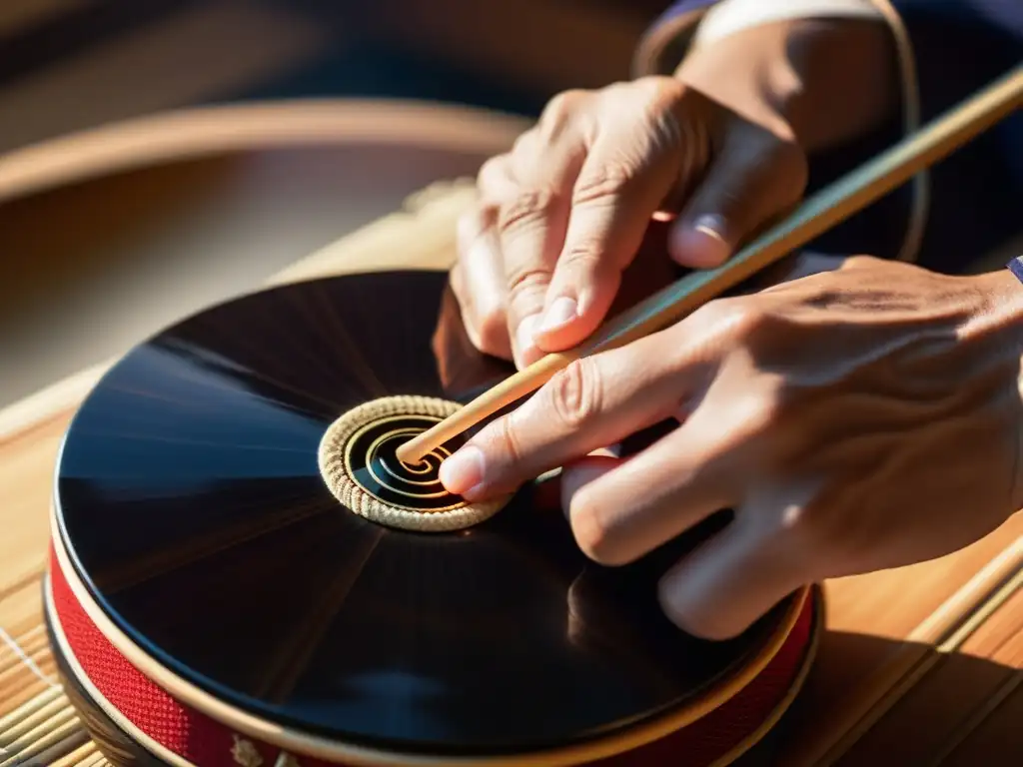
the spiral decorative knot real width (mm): 50
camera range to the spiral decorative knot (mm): 551
